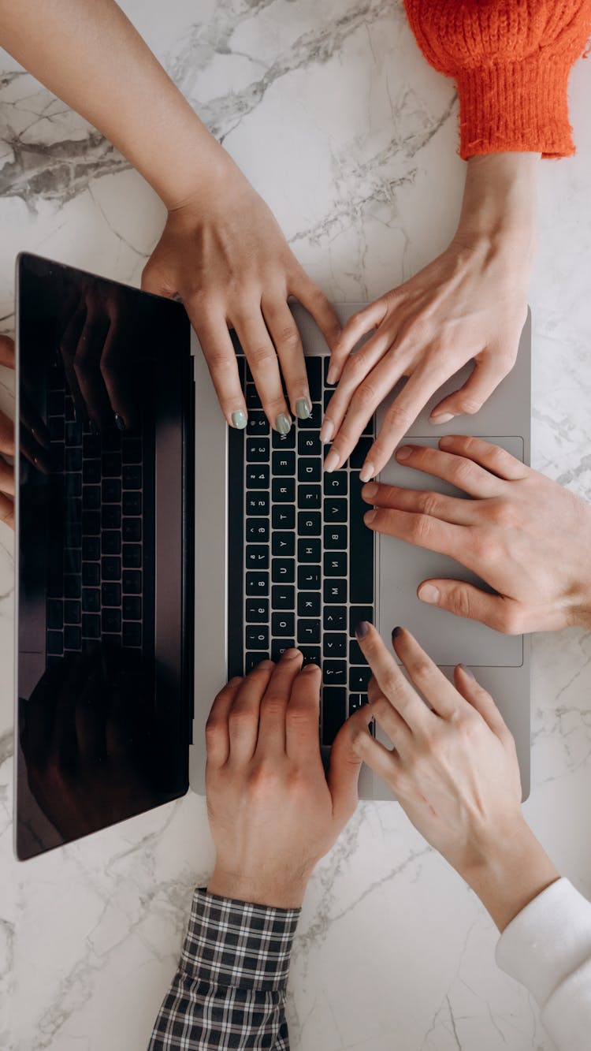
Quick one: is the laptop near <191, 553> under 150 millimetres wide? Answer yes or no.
No.

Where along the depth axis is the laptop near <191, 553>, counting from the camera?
It's 641 millimetres away.

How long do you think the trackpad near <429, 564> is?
Roughly 157 millimetres at its longest.

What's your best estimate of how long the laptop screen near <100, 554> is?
close to 350 millimetres

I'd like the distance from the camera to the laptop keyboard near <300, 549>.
630 millimetres from the camera.

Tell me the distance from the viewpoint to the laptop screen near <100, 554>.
The camera is 592 millimetres from the laptop screen near <100, 554>.

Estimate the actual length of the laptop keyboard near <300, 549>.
It's 271 millimetres long.

